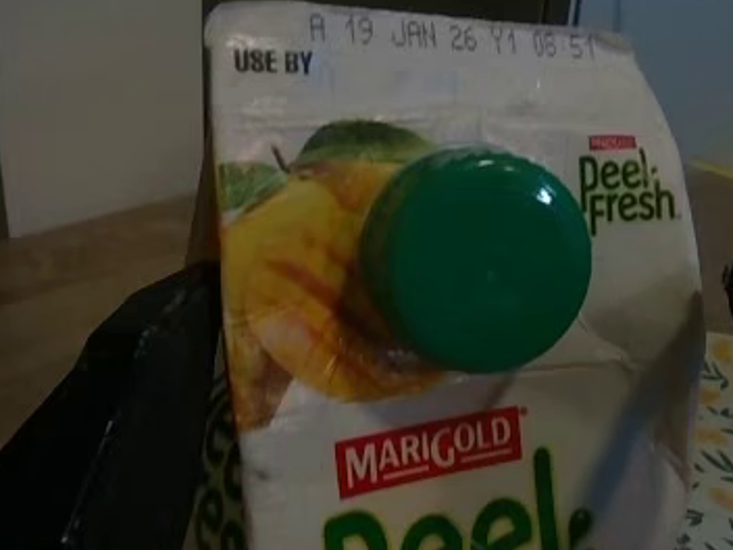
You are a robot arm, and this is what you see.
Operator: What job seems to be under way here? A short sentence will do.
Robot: It looks like a drink carton is being reached for or handled.
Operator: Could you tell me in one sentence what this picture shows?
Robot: It's a dim close-up of a white Marigold Peel Fresh drink carton with a green cap and a picture of yellow-orange fruit, with a dark object at the left edge.
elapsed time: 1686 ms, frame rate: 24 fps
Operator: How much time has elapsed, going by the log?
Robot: 1686 ms
Operator: Compared with the surface at (142,9), is the carton at (442,538) closer to the camera? (yes/no)
Robot: yes
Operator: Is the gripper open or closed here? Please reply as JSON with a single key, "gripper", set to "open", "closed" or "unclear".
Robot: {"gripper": "unclear"}
